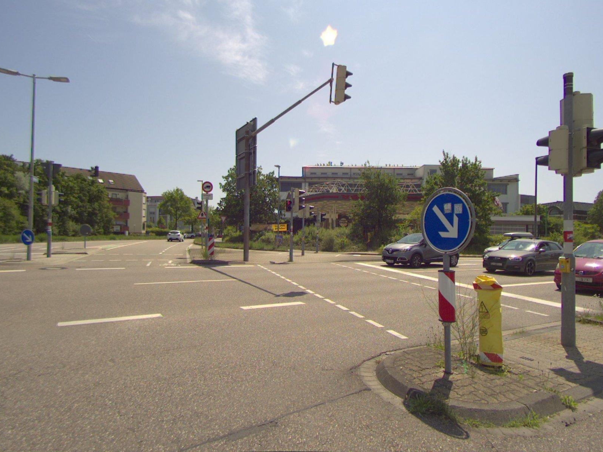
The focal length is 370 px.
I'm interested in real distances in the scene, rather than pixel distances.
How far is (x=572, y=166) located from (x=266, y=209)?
3738 centimetres

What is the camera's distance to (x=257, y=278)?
10.7 m

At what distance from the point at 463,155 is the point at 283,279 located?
31928 mm

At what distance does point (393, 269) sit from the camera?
47.2 ft

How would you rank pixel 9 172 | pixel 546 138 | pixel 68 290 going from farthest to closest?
1. pixel 9 172
2. pixel 68 290
3. pixel 546 138

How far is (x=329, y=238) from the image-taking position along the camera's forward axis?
32.6 m

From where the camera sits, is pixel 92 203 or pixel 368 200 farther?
pixel 92 203

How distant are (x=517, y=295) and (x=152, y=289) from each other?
28.8 ft

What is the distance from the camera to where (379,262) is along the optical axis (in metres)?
17.4

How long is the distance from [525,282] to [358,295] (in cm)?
662

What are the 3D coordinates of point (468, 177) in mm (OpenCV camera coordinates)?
(16282, -4508, 36839)

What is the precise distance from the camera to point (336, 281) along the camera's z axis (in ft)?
35.1

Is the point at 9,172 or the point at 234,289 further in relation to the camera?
the point at 9,172

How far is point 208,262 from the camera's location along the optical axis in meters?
15.7

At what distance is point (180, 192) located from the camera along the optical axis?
77.3 metres

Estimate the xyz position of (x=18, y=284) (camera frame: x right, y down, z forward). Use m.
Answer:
(-6.62, 1.31, 8.47)

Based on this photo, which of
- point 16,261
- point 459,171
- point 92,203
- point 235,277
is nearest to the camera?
point 235,277

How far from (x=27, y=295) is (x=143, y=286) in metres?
2.25

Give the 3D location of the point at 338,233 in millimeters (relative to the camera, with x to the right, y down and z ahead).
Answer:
(3683, 685, 36677)

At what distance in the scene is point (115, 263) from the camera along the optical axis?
13415 millimetres

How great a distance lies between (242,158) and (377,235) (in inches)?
737

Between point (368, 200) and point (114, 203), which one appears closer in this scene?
point (368, 200)

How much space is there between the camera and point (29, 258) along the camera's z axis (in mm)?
13195
